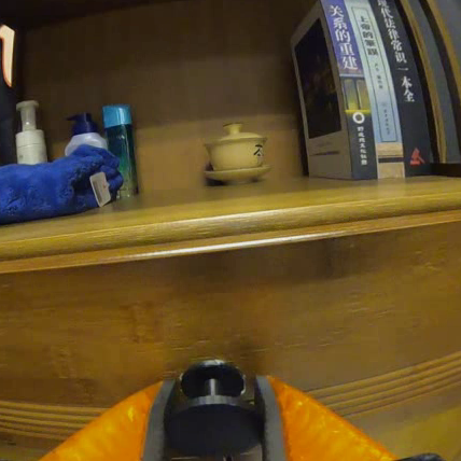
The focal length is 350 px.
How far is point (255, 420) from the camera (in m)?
0.119
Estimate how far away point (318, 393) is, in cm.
16.6
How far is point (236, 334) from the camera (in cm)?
15.7
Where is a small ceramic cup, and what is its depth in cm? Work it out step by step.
Position in the image: (236, 150)
Edge pixels: (207, 148), (263, 143)
Size in the image = sqrt((263 - 207)**2 + (148 - 143)**2) = 56 px
Real size ~ 7.7 cm
Distance = focal length * real size / size in the image = 350 * 7.7 / 56 = 48.1 cm
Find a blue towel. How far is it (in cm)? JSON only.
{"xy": [12, 193], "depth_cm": 28.7}
